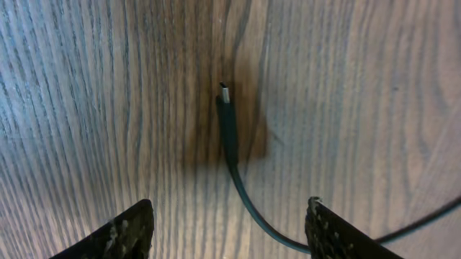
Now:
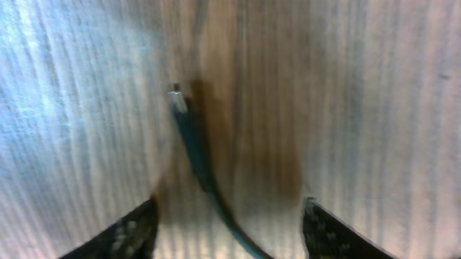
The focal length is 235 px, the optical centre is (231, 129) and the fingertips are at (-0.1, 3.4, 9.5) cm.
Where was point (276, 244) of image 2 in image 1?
[275, 214]
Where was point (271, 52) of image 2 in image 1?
[283, 64]
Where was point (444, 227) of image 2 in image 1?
[395, 202]
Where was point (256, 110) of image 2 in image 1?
[270, 106]
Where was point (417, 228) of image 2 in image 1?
[377, 202]
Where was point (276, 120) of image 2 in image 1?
[283, 112]
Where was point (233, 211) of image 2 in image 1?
[245, 184]
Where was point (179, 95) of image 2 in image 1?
[226, 90]
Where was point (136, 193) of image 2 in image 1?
[173, 167]
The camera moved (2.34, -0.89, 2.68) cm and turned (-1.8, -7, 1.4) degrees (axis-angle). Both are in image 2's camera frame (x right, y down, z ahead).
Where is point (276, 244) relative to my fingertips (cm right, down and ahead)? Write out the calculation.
Same point in image 1: (275, 214)
Lens distortion: small
Corrected for the turn = (275, 214) rotated by (1.8, 7, -1.4) degrees = (307, 207)
Disparity in y = 207 − 244 = -37 px
Pixels from centre = 207 − 129 = 78 px
Depth = (focal length × move down − pixels from centre × move ahead) / disparity = (235 × (-0.89) − 78 × 2.68) / (-37) = (-209.15 − 209.04) / (-37) = -418.19 / (-37) = 11.3 cm
Right of the camera = (x − centre x) × depth / focal length = (276 − 231) × 11.3 / 235 = 2.2 cm
Down from the camera = (y − centre y) × depth / focal length = (244 − 129) × 11.3 / 235 = 5.5 cm
From the fingertips = (right, down, depth) − fingertips = (2.2, 5.5, 11.3) − (-0.1, 3.4, 9.5) = (2.3, 2.1, 1.8) cm
Would the fingertips close on that exact spot? no
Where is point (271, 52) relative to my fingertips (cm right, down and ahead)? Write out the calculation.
Same point in image 1: (283, 64)
Lens distortion: small
Corrected for the turn = (283, 64) rotated by (1.8, 7, -1.4) degrees = (313, 52)
Disparity in x = 313 − 271 = 42 px
Pixels from centre = 313 − 231 = 82 px
Depth = (focal length × move right − pixels from centre × move ahead) / disparity = (235 × 2.34 − 82 × 2.68) / 42 = (549.9 − 219.76) / 42 = 330.14 / 42 = 7.9 cm
Right of the camera = (x − centre x) × depth / focal length = (271 − 231) × 7.9 / 235 = 1.3 cm
Down from the camera = (y − centre y) × depth / focal length = (52 − 129) × 7.9 / 235 = -2.6 cm
From the fingertips = (right, down, depth) − fingertips = (1.3, -2.6, 7.9) − (-0.1, 3.4, 9.5) = (1.4, -6.0, -1.6) cm
Would the fingertips close on that exact spot? no
